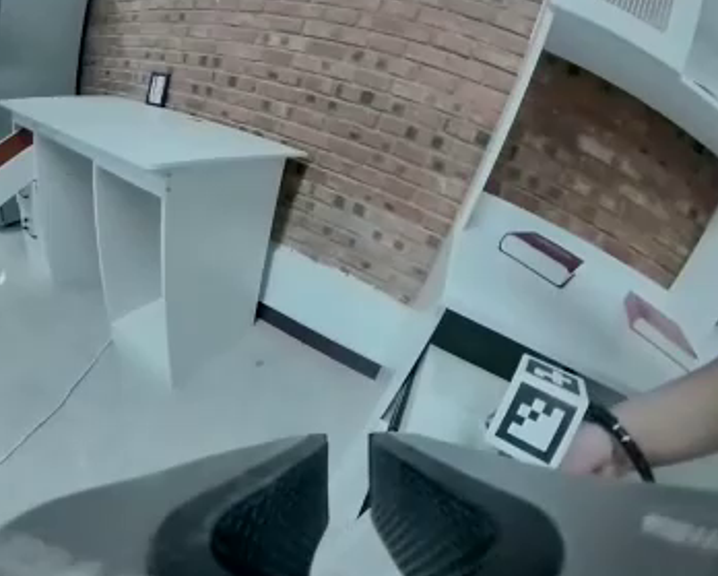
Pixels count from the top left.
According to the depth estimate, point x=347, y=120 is 94.2 cm from the camera.
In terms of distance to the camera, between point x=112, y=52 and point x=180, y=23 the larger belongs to point x=112, y=52.
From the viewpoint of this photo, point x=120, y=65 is 109.6 cm away.
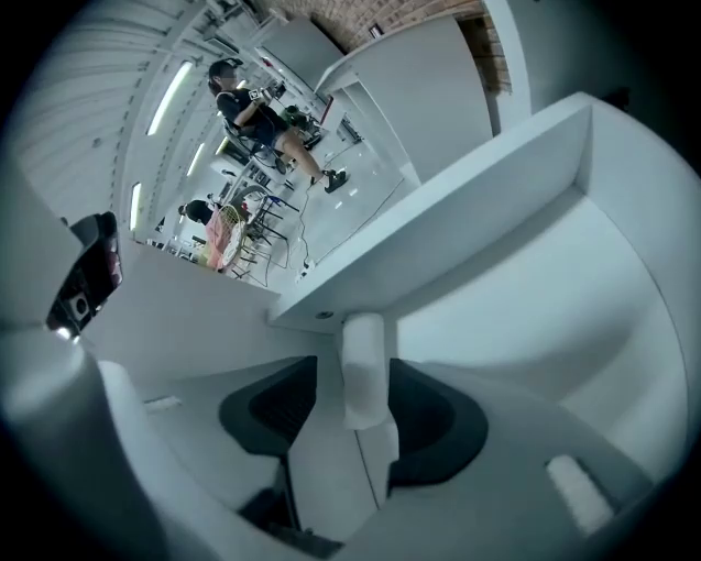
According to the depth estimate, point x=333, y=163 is 174.5 cm from the camera.
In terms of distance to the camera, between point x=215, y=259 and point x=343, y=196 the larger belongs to point x=215, y=259.
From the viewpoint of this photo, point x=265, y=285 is 169.3 cm away.
